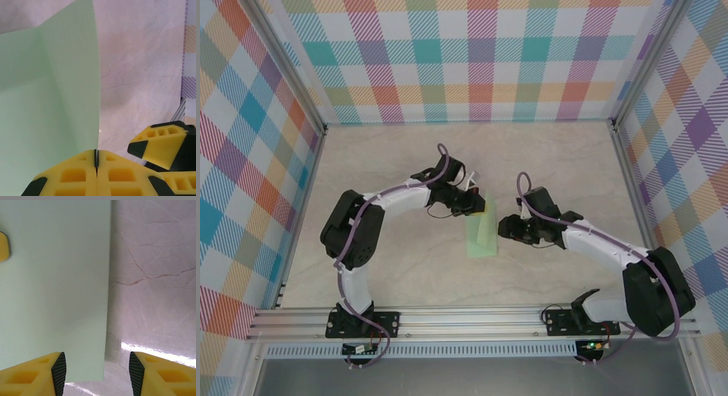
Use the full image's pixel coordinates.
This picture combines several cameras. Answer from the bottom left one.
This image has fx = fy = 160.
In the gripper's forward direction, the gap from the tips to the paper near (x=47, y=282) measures 6 cm.
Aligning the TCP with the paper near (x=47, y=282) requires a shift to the left.
